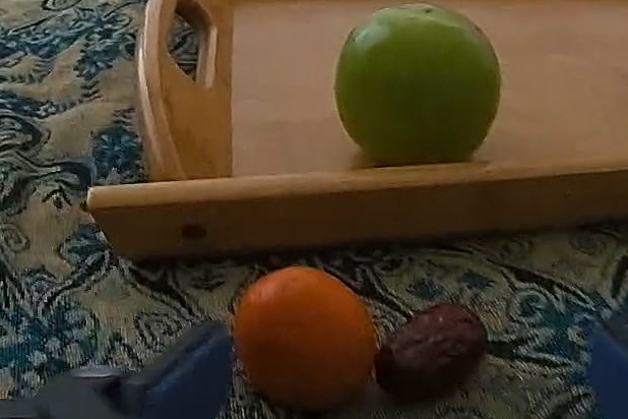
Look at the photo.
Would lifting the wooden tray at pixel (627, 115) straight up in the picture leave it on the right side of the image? Yes.
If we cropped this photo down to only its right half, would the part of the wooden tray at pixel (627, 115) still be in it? Yes.
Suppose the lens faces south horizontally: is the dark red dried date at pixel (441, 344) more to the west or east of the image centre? West.
